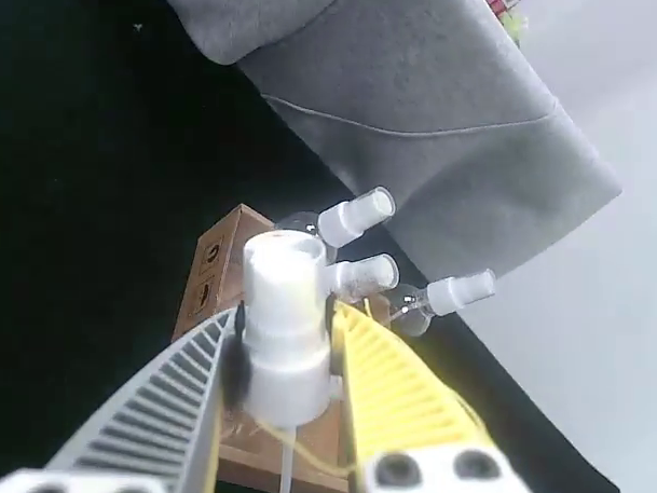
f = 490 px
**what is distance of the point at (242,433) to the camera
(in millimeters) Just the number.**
309

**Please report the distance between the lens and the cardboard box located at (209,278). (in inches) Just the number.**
12

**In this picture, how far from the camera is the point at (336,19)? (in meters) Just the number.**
0.38

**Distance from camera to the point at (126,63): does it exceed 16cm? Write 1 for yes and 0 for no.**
1

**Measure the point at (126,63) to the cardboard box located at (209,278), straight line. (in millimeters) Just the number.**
196

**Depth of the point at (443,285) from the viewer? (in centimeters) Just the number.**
33

